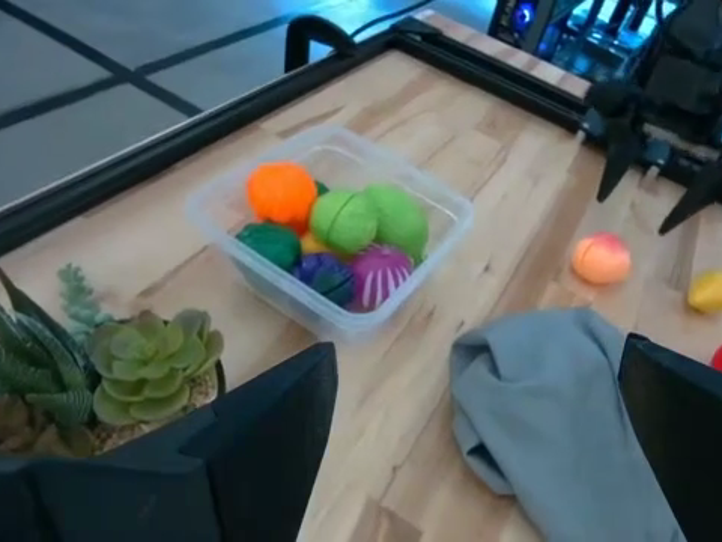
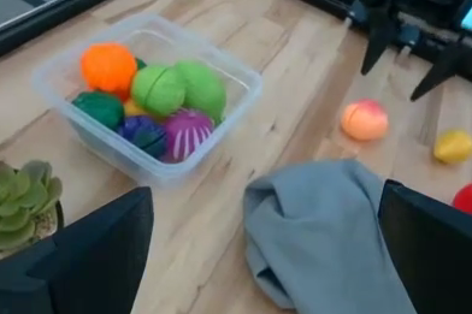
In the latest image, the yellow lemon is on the right.
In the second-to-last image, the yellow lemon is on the right.
